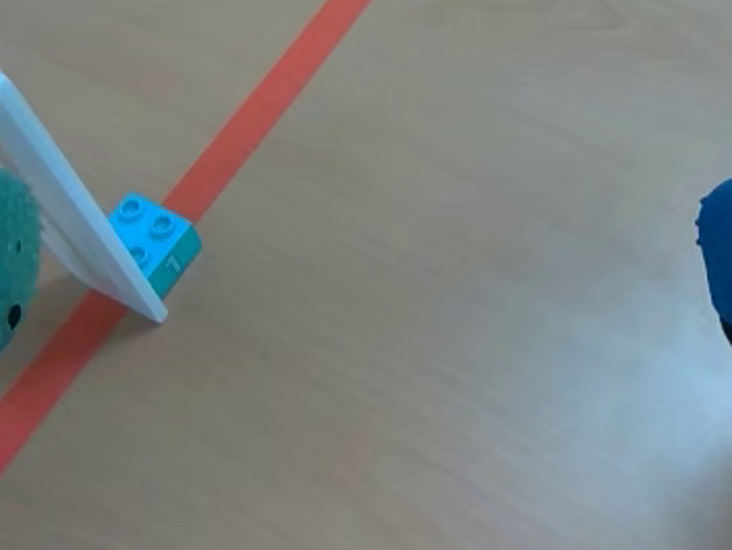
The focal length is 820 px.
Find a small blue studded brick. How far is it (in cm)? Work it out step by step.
Pixel: (164, 241)
Edge pixels: (119, 203), (184, 268)
Span in pixels = sqrt((184 - 119)^2 + (268 - 203)^2) = 92 px
True span: about 3.8 cm
Depth = focal length * true span / span in pixels = 820 * 3.8 / 92 = 33.9 cm
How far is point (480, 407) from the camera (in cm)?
31.3
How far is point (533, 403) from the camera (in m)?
0.313
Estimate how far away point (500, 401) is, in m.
0.314
